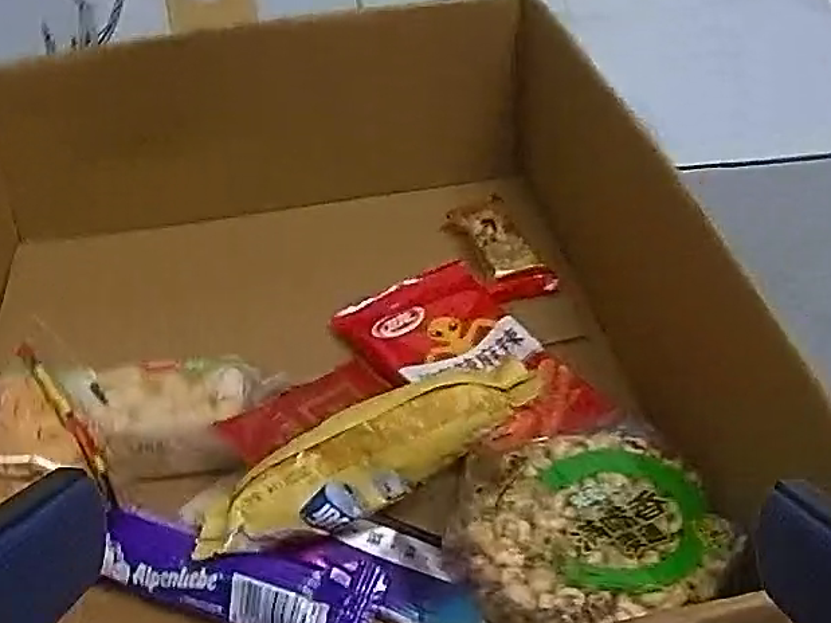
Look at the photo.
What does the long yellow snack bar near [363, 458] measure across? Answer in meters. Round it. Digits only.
0.03
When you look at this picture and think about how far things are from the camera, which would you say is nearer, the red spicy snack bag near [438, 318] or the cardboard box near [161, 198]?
red spicy snack bag
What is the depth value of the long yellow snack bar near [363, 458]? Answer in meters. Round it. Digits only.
0.31
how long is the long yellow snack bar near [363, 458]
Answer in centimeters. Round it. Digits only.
12
